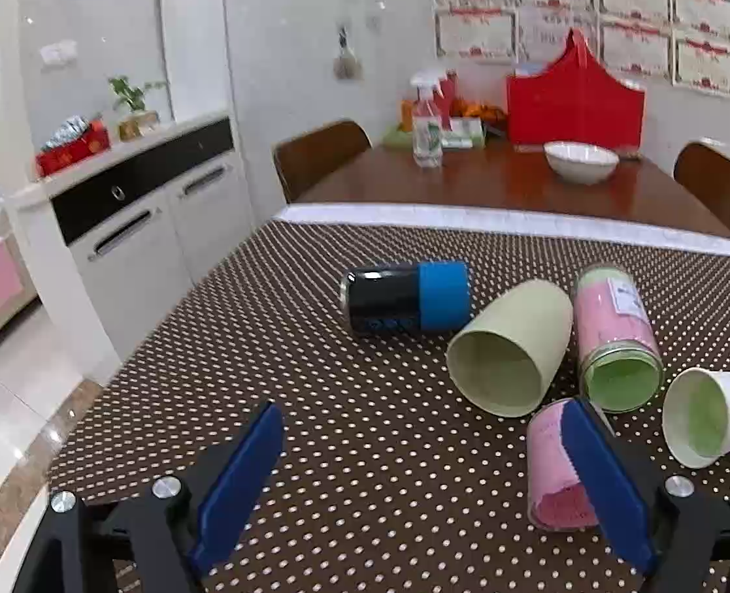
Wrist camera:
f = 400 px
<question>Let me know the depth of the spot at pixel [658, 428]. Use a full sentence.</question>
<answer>The photo places the spot at pixel [658, 428] at a depth of 24.5 cm.</answer>
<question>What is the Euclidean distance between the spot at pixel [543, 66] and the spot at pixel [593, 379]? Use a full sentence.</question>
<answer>The spot at pixel [593, 379] lies at a distance from the spot at pixel [543, 66] of about 122.5 cm.</answer>
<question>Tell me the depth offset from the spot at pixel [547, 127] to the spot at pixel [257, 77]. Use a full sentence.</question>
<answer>In this image, the spot at pixel [257, 77] is behind the spot at pixel [547, 127] by roughly 39.9 cm.</answer>
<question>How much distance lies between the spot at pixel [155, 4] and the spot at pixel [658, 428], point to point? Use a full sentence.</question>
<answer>In the real scene, the spot at pixel [155, 4] and the spot at pixel [658, 428] are separated by 210.8 cm, point to point.</answer>
